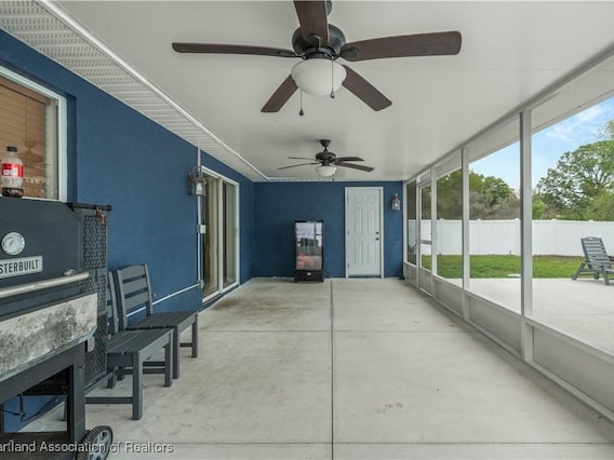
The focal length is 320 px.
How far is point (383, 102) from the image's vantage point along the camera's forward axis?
86.7 inches

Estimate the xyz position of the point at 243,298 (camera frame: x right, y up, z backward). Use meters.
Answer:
(-1.11, -1.22, -5.79)

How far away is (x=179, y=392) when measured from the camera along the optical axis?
2.48 meters

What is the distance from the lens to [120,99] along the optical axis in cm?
298

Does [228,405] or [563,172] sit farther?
[563,172]

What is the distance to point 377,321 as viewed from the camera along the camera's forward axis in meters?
4.23

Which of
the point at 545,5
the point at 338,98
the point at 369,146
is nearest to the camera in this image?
the point at 545,5

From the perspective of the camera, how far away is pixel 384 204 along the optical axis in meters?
7.82

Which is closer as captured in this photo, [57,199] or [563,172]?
[57,199]

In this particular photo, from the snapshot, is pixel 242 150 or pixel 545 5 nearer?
pixel 545 5

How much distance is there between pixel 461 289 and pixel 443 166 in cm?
239

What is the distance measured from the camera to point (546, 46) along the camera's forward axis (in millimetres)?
2027

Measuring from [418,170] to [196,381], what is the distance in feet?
17.9

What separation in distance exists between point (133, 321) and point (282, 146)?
2910mm

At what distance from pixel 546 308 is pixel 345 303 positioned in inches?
122

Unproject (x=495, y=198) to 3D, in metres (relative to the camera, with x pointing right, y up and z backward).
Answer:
(7.70, 1.30, -12.78)

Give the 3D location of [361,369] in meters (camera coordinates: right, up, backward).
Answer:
(0.48, -1.21, -2.77)

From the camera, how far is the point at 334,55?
65.8 inches

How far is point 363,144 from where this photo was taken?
4582 millimetres

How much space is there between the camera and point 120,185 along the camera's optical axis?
299 cm

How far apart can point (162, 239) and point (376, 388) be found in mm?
2745

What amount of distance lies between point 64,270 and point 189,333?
8.50 feet

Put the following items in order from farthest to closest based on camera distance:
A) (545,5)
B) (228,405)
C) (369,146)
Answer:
(369,146), (228,405), (545,5)
